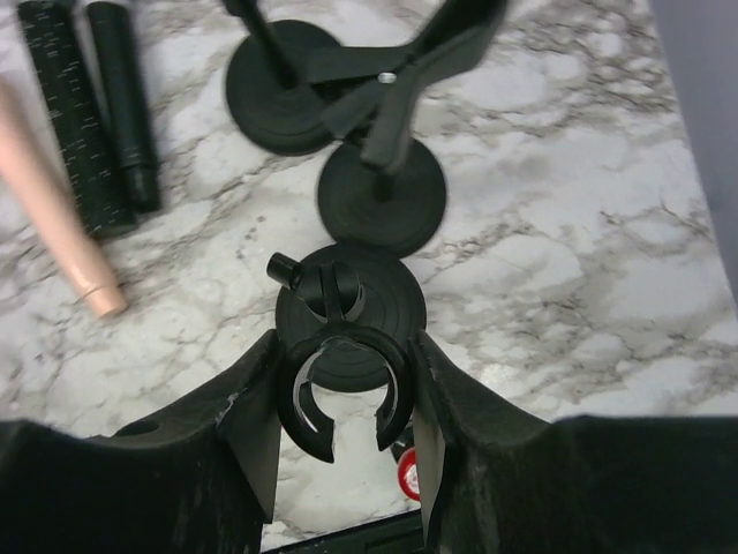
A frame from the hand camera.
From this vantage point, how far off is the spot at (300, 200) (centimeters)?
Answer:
38.5 centimeters
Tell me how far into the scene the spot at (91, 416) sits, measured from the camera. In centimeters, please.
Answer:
38.3 centimeters
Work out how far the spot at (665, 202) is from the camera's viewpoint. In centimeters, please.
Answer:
38.5 centimeters
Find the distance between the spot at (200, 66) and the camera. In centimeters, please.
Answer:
38.7 centimeters
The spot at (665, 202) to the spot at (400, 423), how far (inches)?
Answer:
14.6 inches
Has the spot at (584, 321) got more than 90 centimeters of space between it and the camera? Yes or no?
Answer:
No
